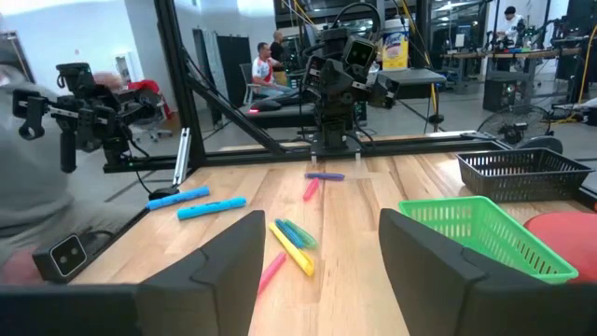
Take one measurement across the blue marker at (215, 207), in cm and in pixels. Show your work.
Real size ≈ 12.1 cm
Edges: (177, 215), (246, 201)
Apparent size = sqrt((246 - 177)^2 + (215 - 201)^2) = 70 px
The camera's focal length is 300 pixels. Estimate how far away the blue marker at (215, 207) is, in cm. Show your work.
Distance = focal length * real size / apparent size = 300 * 12.1 / 70 = 51.9 cm
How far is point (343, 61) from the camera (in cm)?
57.2
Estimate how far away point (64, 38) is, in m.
4.060
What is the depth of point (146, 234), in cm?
49.6
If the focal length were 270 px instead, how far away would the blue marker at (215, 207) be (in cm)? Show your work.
Distance = focal length * real size / apparent size = 270 * 12.1 / 70 = 46.7 cm
